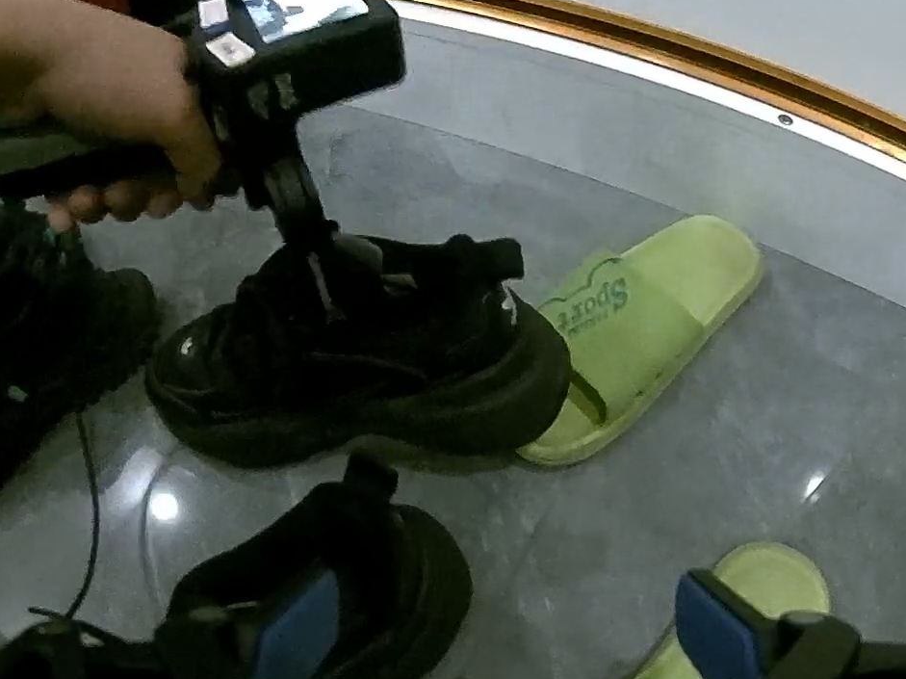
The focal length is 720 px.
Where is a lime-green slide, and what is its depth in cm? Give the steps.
Position in the image: (637, 312)
Endpoints: (563, 281), (671, 380)
Span in pixels = √((671 − 563)² + (380 − 281)²) = 147 px
Real span ≈ 9.1 cm
Depth = focal length × real span / span in pixels = 720 × 9.1 / 147 = 44.6 cm
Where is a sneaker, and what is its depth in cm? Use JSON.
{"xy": [434, 369], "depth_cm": 37.7}
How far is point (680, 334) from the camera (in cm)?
43.6
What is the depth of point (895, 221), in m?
0.419
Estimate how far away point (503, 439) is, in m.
0.404
